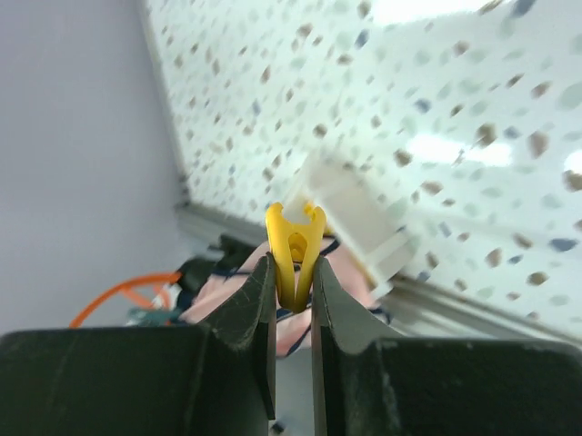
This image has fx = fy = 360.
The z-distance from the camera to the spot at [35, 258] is 67 cm.
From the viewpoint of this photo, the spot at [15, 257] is 65 cm away.
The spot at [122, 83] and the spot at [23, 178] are 26 cm apart.
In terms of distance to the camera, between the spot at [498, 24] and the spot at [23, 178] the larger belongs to the spot at [23, 178].
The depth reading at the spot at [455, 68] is 31 cm.
